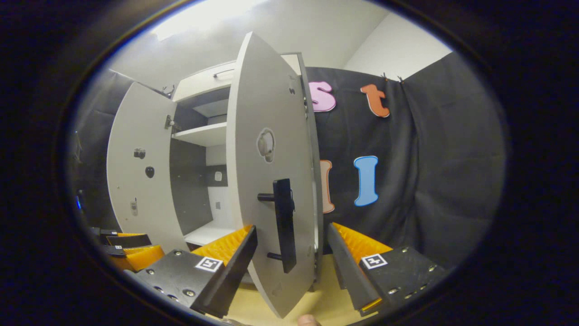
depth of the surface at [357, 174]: 69cm
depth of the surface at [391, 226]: 63cm
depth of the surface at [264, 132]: 20cm
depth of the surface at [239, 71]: 15cm
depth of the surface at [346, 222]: 69cm
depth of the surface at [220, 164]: 67cm
